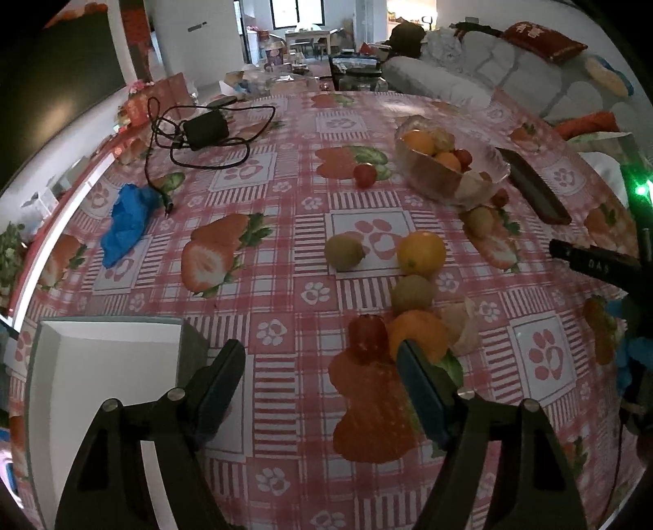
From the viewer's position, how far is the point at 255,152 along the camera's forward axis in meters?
0.285

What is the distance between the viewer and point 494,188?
0.600ft

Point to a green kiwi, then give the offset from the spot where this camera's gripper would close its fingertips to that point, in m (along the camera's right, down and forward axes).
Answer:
(345, 252), offset (0.017, -0.052, 0.034)

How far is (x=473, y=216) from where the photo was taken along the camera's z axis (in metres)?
0.186

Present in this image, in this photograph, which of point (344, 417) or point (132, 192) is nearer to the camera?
point (344, 417)

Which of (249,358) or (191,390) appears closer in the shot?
(191,390)

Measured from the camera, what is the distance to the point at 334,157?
264 mm

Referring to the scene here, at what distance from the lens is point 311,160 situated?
0.262m

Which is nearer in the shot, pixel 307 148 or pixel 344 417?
pixel 344 417

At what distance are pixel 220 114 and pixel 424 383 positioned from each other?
0.411 m

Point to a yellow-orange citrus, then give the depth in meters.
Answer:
(422, 253), 0.150 meters

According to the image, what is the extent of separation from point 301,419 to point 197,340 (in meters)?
0.077

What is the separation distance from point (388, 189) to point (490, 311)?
147mm

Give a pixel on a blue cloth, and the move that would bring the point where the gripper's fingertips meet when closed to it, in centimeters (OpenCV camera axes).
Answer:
[126, 222], offset (-21.6, -9.7, 8.3)

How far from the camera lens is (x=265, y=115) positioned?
1.216 feet

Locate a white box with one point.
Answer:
[109, 367]

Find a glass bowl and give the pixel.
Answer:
(453, 167)

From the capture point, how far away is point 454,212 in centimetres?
21.0

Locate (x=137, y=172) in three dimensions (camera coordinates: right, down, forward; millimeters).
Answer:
(-300, -175, 305)

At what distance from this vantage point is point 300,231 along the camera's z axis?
20.2 cm

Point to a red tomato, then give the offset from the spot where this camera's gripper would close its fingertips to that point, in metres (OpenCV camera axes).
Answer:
(365,175), offset (0.042, -0.132, 0.090)

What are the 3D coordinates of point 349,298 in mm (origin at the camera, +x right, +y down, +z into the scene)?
(19, 13, 167)

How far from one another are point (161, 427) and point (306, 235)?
16.9cm
